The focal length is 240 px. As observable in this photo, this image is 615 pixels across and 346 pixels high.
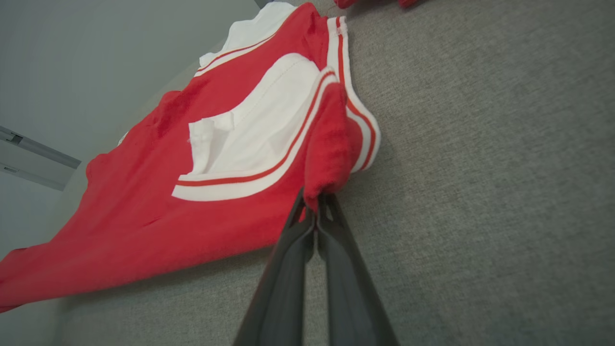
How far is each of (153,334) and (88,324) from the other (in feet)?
0.406

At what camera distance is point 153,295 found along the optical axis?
18.8cm

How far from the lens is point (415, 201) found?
0.116 meters

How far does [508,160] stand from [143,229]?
0.250 m

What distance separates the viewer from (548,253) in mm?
89

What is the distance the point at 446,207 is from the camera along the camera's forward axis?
109 millimetres

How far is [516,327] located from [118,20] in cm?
81.6

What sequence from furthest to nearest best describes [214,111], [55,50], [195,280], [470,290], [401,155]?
[55,50] > [214,111] > [195,280] > [401,155] > [470,290]

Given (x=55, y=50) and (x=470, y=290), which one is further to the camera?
(x=55, y=50)

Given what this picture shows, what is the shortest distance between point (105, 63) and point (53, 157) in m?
0.480

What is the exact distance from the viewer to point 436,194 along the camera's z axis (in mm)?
113

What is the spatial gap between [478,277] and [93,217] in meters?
0.348

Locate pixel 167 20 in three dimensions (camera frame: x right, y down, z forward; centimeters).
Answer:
(-34.3, -36.8, 56.2)

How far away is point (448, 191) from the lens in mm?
111

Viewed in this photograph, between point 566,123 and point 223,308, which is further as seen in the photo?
point 223,308

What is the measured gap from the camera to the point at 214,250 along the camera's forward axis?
150mm

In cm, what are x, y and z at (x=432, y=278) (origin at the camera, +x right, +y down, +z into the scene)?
(5.6, 4.8, 10.4)

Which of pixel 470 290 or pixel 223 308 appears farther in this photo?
pixel 223 308

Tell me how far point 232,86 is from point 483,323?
0.241 m

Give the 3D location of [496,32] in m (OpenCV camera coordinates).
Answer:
(0.105, -0.077, 0.127)

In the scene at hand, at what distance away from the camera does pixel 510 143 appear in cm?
10.5

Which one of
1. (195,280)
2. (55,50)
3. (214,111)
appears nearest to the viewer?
(195,280)

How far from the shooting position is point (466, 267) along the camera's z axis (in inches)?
3.93
